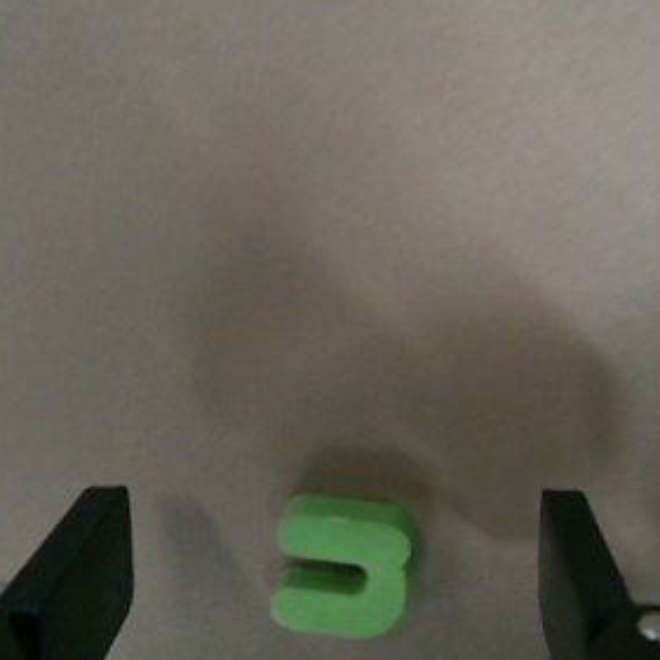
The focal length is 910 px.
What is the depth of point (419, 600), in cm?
16.8
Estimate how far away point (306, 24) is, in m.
0.153
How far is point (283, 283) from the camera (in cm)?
16.0
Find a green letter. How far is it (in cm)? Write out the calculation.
Position in the image: (344, 562)
Edge pixels: (336, 638), (350, 498)
Apparent size = sqrt((350 - 336)^2 + (638 - 498)^2) = 141 px
Physical size: about 2.5 cm
Depth = focal length * physical size / apparent size = 910 * 2.5 / 141 = 16.1 cm
